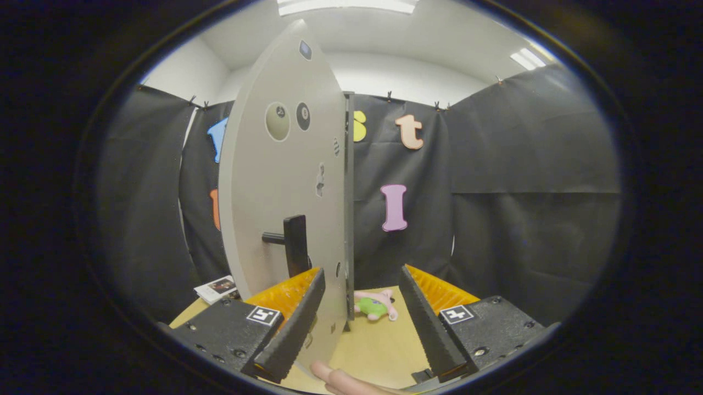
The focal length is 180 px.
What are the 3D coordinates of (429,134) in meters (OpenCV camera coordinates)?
(0.481, -0.488, 1.021)

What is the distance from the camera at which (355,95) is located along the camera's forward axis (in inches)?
37.55

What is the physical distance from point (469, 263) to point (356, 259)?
2.395ft

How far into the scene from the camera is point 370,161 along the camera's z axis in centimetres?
98.4

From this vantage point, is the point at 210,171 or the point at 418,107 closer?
the point at 210,171

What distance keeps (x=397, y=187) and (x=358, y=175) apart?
24.3 centimetres

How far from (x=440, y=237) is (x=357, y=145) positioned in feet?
2.791

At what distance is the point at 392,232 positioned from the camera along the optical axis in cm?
102.3

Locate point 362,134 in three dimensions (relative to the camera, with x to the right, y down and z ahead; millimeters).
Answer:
(32, -434, 966)

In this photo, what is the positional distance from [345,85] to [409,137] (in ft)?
2.325

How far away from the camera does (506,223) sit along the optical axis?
2.177 ft

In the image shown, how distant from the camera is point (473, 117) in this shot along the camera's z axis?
2.635ft

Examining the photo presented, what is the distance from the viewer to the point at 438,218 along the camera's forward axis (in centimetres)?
104.5

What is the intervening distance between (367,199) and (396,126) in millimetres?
558

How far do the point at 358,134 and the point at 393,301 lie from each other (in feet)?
3.515

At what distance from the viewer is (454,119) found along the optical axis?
96.7cm

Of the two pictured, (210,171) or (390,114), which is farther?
(390,114)

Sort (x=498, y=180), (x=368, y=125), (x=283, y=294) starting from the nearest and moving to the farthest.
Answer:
(x=283, y=294) → (x=498, y=180) → (x=368, y=125)

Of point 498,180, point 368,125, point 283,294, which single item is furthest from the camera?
point 368,125

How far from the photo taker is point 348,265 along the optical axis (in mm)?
481

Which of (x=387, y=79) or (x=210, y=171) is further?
(x=387, y=79)

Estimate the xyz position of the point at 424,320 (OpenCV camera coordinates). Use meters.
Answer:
(0.042, 0.086, 0.077)

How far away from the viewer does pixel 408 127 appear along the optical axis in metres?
1.009
